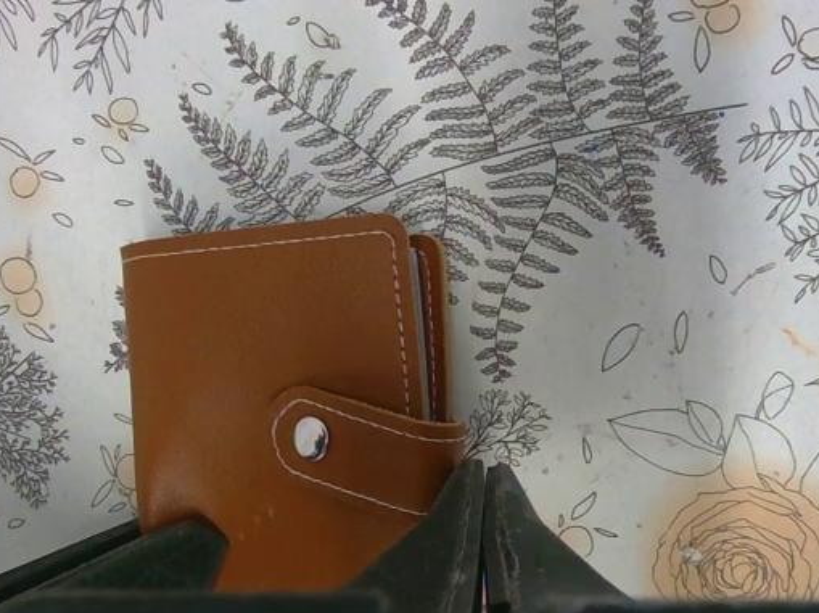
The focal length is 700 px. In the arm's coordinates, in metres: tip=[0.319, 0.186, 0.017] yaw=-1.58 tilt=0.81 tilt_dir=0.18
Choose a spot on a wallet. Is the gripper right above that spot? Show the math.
Wallet: at (300, 438)
Where the gripper would land: (497, 467)
Error right in the picture: about -0.039 m
Error up in the picture: about 0.009 m
Picture right, in the arm's axes = (cos(yaw), sin(yaw)) = (cos(-1.58), sin(-1.58)) = (-0.009, -1.000)
Picture up, in the arm's axes = (-sin(yaw), cos(yaw)) = (1.000, -0.009)
Move = error right * picture right + error up * picture up = -0.039 * (-0.009, -1.000) + 0.009 * (1.000, -0.009) = (0.009, 0.039) m
Goal = tip + move = (0.319, 0.186) + (0.009, 0.039) = (0.328, 0.225) m
Distance to move = sqrt(0.009^2 + 0.039^2) = 0.040 m
Lined up (within 0.02 m)? 0.040 >= 0.02, so no
